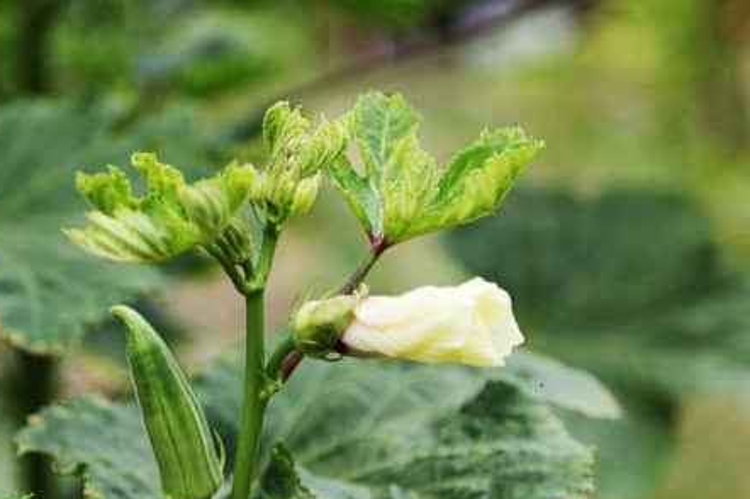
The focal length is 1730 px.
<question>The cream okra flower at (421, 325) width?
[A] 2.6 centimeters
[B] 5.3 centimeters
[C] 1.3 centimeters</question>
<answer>[A] 2.6 centimeters</answer>
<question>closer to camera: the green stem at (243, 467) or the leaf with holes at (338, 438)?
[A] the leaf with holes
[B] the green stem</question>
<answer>[B] the green stem</answer>
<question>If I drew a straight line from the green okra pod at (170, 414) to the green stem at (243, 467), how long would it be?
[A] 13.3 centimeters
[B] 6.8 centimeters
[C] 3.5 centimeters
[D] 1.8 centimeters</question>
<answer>[C] 3.5 centimeters</answer>
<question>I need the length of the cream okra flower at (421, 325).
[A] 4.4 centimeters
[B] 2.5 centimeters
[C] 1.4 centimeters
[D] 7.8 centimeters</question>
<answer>[D] 7.8 centimeters</answer>
